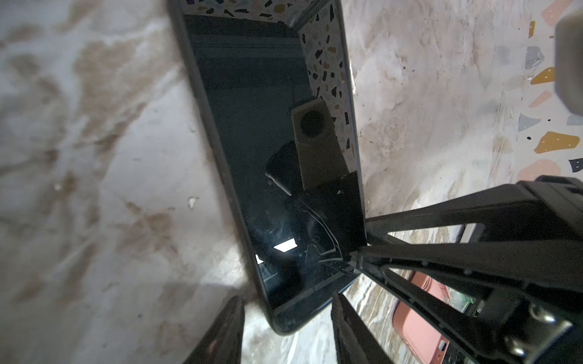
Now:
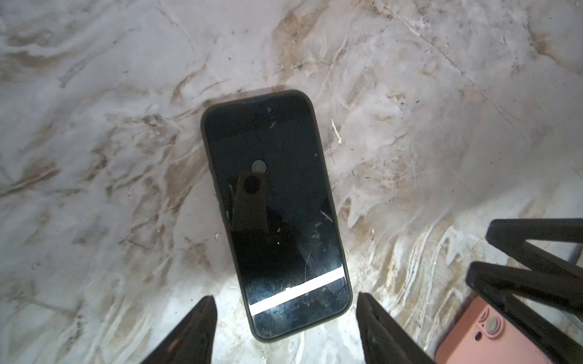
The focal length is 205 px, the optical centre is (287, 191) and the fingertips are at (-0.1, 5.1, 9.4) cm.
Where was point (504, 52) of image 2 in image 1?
[461, 49]
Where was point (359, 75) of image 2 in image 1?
[378, 15]
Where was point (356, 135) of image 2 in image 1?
[368, 89]
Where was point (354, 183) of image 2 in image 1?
[361, 147]
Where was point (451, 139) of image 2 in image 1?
[426, 118]
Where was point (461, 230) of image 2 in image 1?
[420, 203]
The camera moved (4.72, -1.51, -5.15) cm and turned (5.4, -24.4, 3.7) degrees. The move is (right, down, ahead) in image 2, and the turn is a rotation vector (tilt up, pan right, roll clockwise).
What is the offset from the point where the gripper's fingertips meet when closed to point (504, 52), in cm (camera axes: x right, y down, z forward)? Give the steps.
In image 1: (461, 49)
Lens distortion: small
Corrected for the turn = (461, 49) rotated by (-5.4, 24.4, -3.7) degrees = (662, -30)
Disparity in x = 662 - 504 = 158 px
Pixels from centre = 662 - 287 = 375 px
Depth = (focal length × move right - pixels from centre × move ahead) / disparity = (205 × 4.72 - 375 × (-5.15)) / 158 = (967.6 - (-1931.25)) / 158 = 2898.85 / 158 = 18.3 cm
Right of the camera ≈ 19.3 cm
Down from the camera ≈ -11.6 cm
Offset = (right, down, depth) - fingertips = (19.3, -11.6, 18.3) - (-0.1, 5.1, 9.4) = (19.4, -16.7, 8.9) cm
Would closing now pinch that exact spot? no
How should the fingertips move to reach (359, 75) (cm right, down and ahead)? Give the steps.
In image 1: (378, 15)
Lens distortion: small
Corrected for the turn = (378, 15) rotated by (-5.4, 24.4, -3.7) degrees = (484, -13)
Disparity in x = 484 - 359 = 125 px
Pixels from centre = 484 - 287 = 197 px
Depth = (focal length × move right - pixels from centre × move ahead) / disparity = (205 × 4.72 - 197 × (-5.15)) / 125 = (967.6 - (-1014.55)) / 125 = 1982.15 / 125 = 15.9 cm
Right of the camera ≈ 5.5 cm
Down from the camera ≈ -8.5 cm
Offset = (right, down, depth) - fingertips = (5.5, -8.5, 15.9) - (-0.1, 5.1, 9.4) = (5.6, -13.6, 6.5) cm
Would closing now pinch that exact spot? no
